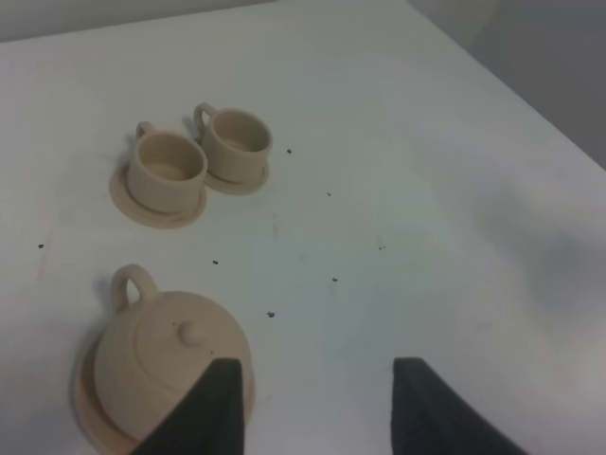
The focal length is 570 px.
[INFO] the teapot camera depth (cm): 30.1
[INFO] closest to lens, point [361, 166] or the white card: Not in this picture
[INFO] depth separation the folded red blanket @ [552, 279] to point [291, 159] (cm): Not found
